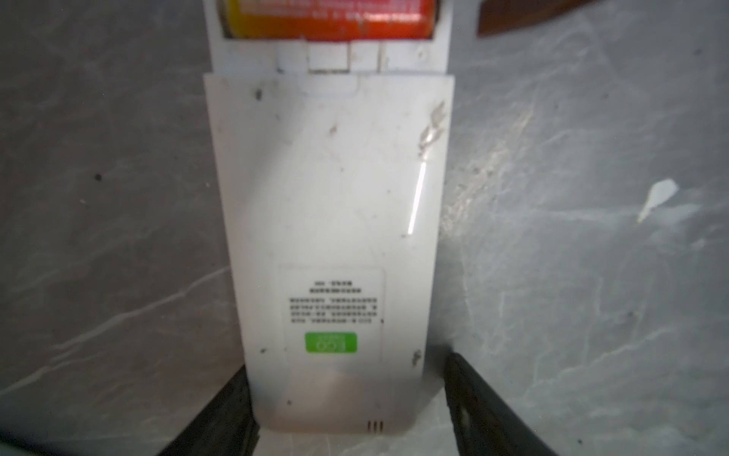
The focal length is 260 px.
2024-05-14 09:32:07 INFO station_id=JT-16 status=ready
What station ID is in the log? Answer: The station ID in the log is JT-16.
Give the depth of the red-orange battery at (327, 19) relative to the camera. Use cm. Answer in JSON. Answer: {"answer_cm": 5.7}
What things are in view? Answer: A white remote-like device with its battery slot open, a red-orange battery, a brown object at the top edge, and dark gripper tips are on or over a grey marbled surface.
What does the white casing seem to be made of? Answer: It seems to be made of glossy plastic.
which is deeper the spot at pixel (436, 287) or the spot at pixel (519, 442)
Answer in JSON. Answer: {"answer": "spot at pixel (436, 287)"}
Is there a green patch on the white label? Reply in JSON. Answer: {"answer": "yes"}
